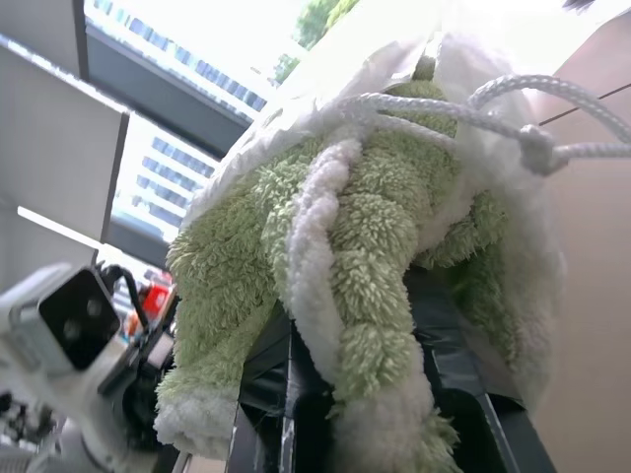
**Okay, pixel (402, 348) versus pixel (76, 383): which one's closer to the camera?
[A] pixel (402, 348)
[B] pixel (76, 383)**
[A]

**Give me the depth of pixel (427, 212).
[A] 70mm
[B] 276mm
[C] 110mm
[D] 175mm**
[A]

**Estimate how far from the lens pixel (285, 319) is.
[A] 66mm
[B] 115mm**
[A]

